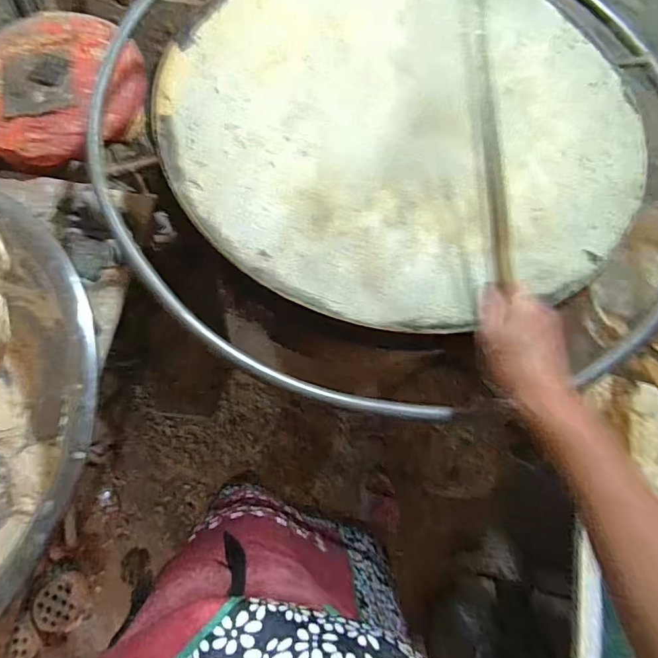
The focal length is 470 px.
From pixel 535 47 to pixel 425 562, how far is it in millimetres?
1126

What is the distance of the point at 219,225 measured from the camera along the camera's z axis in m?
0.53

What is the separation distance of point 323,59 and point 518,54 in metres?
0.28

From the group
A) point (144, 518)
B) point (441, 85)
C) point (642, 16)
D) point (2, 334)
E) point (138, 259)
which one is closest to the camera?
point (2, 334)

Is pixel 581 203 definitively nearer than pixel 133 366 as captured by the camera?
Yes

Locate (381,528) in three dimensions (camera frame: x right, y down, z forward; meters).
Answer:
(0.113, 0.469, 1.282)

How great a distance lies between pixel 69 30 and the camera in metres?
0.73

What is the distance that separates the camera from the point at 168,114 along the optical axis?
55.3cm

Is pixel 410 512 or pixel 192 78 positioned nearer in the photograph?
pixel 192 78

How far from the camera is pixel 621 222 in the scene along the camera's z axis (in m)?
0.60

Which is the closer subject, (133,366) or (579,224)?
(579,224)

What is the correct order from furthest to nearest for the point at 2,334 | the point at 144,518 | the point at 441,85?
1. the point at 144,518
2. the point at 441,85
3. the point at 2,334

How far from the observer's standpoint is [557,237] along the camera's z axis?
58.2 centimetres

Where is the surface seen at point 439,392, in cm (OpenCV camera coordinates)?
(24.3, 13.1, 117.6)

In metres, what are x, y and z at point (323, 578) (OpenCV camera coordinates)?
(-0.013, 0.247, 0.535)

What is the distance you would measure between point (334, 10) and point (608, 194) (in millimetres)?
451

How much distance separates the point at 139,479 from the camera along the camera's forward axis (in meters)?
1.25

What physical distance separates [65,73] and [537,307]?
0.80 meters

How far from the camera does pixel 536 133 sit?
62.2 centimetres

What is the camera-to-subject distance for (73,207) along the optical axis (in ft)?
2.30

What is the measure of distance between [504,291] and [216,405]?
0.98 metres

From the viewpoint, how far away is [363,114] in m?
0.58

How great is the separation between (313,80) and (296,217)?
0.21 meters
